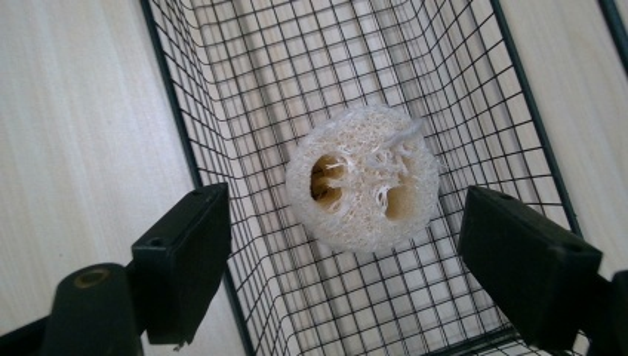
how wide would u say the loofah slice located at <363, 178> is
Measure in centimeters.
6

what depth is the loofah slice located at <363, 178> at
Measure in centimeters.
13

